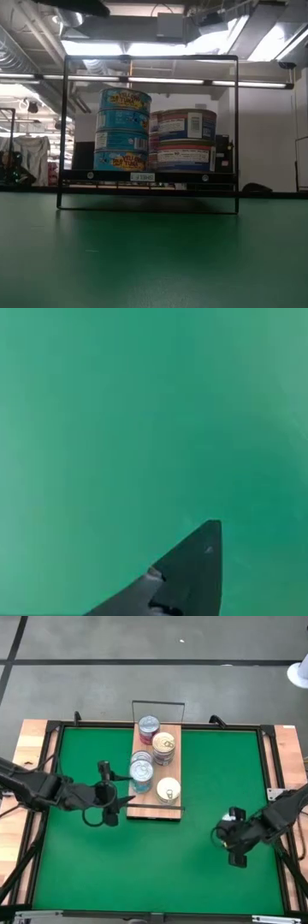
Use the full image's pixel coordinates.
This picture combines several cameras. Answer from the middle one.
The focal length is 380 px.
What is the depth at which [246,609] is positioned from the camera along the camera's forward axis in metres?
0.188

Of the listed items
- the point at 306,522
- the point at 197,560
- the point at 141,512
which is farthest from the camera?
the point at 141,512

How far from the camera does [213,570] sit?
0.259 feet

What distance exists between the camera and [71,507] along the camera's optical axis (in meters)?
0.219

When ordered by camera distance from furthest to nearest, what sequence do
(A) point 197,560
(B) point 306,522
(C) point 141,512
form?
(C) point 141,512 > (B) point 306,522 > (A) point 197,560

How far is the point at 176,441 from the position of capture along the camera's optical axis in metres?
0.202

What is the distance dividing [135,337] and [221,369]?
5.0 centimetres

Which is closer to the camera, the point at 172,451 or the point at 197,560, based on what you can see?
the point at 197,560

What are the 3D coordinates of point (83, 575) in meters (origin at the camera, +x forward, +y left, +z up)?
(0.216, 0.037, -0.061)

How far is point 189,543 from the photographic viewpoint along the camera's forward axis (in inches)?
3.39

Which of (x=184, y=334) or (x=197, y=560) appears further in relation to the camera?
(x=184, y=334)

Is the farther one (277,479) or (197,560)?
(277,479)

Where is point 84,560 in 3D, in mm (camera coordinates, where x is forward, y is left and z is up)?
(216, 36, -53)

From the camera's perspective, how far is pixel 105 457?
0.702 ft

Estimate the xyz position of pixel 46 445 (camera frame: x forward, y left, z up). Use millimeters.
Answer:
(225, 57, 9)

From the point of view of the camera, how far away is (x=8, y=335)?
0.234 metres

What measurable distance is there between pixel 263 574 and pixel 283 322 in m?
0.128

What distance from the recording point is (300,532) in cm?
18.1

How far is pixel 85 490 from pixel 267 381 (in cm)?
11.2

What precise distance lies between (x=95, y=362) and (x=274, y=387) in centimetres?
9.6

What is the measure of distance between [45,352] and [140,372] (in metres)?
0.055

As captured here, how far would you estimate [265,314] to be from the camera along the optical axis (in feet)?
0.625

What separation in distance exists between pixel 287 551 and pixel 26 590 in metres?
0.144
